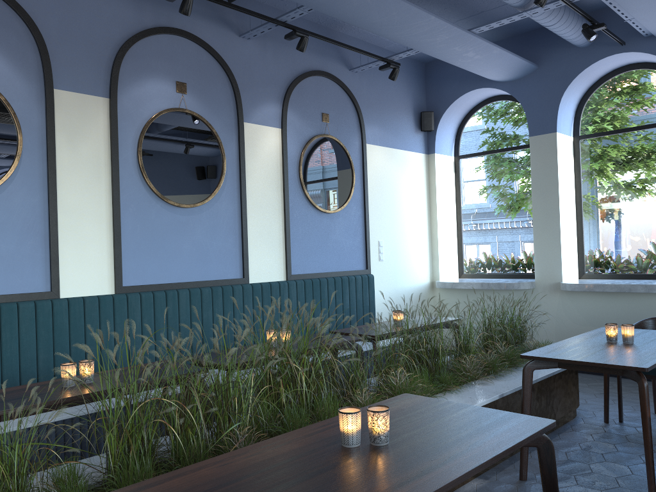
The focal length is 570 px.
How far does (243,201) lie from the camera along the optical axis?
5324mm

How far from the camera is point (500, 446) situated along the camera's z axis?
1.87 meters

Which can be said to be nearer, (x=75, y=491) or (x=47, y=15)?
(x=75, y=491)

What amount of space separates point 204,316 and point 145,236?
849 millimetres

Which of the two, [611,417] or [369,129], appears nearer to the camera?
[611,417]

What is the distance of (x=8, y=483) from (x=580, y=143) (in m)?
6.55

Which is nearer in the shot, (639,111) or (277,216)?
(277,216)

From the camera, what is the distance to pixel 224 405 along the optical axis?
257 centimetres

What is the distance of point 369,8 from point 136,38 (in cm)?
191

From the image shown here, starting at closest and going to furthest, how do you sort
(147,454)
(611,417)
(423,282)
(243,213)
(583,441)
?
1. (147,454)
2. (583,441)
3. (611,417)
4. (243,213)
5. (423,282)

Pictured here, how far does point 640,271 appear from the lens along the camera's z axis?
6.26m

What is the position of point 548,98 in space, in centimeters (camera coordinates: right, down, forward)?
(250, -168, 645)

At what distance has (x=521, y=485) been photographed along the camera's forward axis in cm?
336

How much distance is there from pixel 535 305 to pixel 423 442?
201 inches

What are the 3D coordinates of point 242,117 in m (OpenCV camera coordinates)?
(-0.80, -1.21, 5.35)

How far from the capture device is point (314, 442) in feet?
6.47

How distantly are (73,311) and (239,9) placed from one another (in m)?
2.74

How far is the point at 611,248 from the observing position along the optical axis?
6.47 meters

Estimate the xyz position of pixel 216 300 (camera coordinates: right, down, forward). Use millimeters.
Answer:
(-984, 482, 5002)

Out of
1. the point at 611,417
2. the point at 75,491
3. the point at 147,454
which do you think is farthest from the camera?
the point at 611,417

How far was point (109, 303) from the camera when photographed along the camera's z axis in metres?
4.31

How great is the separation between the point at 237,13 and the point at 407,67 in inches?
106

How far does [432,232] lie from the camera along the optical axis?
756cm
